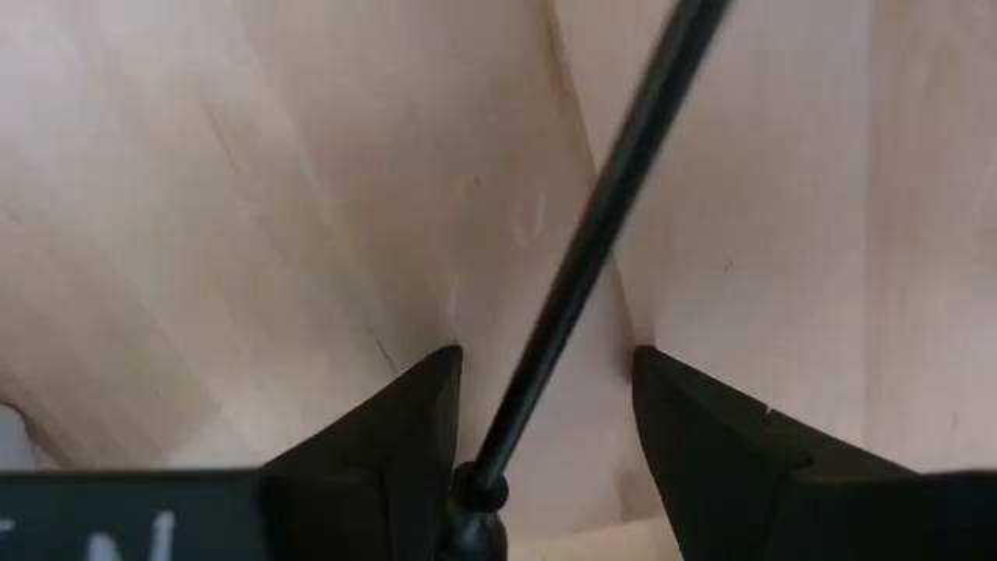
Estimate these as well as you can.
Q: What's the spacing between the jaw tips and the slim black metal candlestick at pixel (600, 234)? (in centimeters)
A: The gap is 3.3cm.
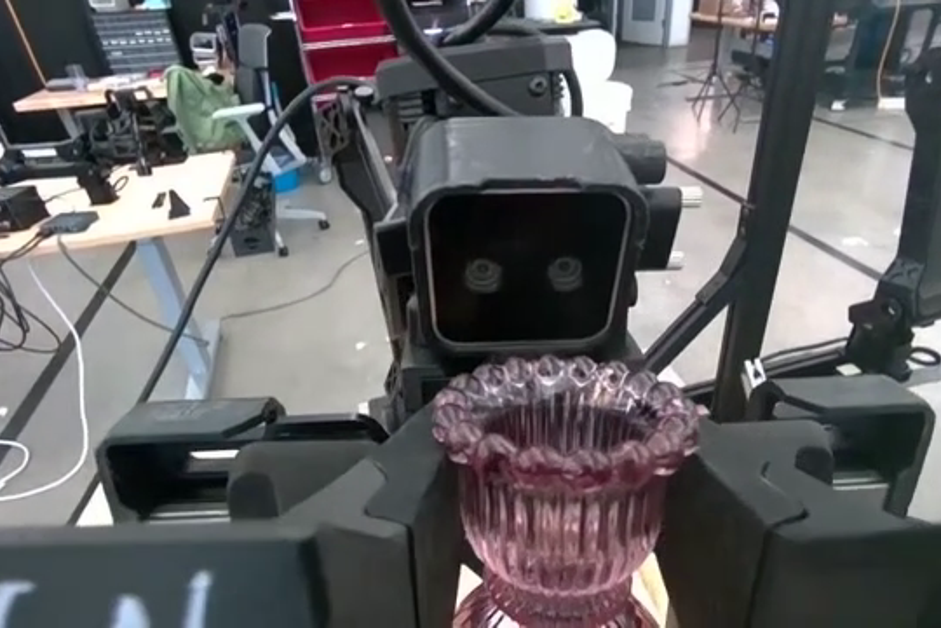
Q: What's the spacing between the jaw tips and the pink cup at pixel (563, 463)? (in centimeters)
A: The gap is 3.2cm.
